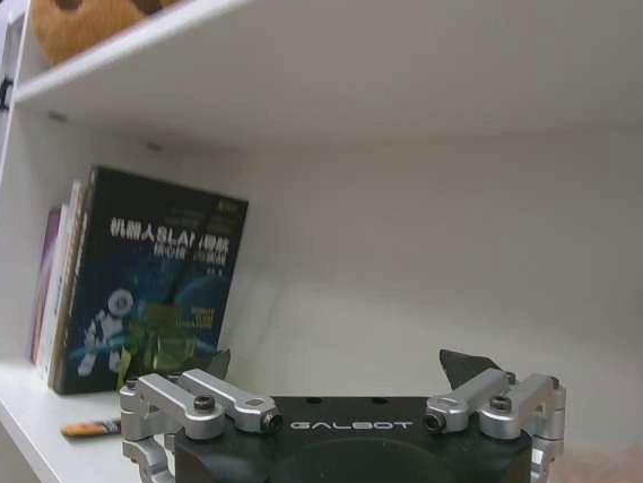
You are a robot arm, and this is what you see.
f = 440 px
Query: Estimate the true distance between the point at (213,77) and the point at (419,80).
Result: Roughly 0.165 metres
Query: nearer the camera? the point at (280,232) or the point at (20,423)
Result: The point at (20,423)
Query: So how far is the point at (250,337) from the point at (20,423)?
Result: Roughly 0.254 metres
Query: how far away is the point at (250,337) from the camera in this shot
Result: Roughly 0.562 metres
Query: Is distance camera to the point at (419,80) smaller than 0.53 metres? Write 1 for yes and 0 for no.
Result: 1
Query: What distance separates the point at (545,327) from the camera?
Result: Roughly 0.339 metres
